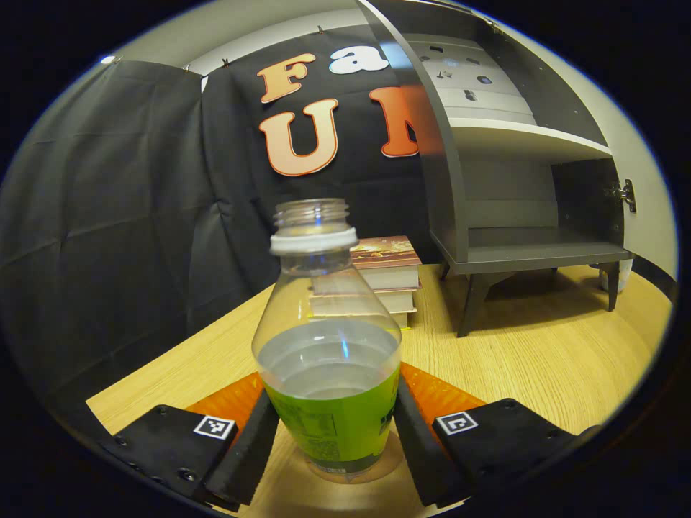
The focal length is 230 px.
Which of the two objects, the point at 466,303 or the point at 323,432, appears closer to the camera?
the point at 323,432

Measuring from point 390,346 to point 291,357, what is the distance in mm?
41

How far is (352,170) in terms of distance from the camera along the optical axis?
655mm

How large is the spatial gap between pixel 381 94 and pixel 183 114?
0.815 m

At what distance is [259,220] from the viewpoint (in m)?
0.829

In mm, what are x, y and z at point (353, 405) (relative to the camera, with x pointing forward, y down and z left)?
(76, 67, -4)

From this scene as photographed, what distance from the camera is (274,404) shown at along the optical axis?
0.088 m

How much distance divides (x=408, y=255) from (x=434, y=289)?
0.161 metres

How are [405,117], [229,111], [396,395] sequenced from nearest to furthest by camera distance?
1. [396,395]
2. [405,117]
3. [229,111]

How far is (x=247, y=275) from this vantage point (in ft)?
2.806

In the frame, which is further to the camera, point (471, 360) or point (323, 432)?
point (471, 360)

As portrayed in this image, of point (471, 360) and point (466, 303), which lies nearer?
point (471, 360)

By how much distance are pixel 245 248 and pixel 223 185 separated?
0.298 metres

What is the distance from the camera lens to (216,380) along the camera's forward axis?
0.243 metres

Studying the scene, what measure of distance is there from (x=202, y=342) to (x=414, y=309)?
1.270 ft

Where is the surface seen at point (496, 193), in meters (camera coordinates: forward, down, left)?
(0.423, -0.170, -0.346)

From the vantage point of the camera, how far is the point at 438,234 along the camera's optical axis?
0.379 m

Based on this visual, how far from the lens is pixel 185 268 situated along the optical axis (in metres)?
0.657

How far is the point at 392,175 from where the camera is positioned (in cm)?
62.5

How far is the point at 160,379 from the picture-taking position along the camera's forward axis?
8.63 inches

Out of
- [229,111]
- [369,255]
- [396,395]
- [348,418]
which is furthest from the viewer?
[229,111]

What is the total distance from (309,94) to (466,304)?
857 millimetres

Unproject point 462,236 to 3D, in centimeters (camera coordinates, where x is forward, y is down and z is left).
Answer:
(24.0, -3.0, -13.5)
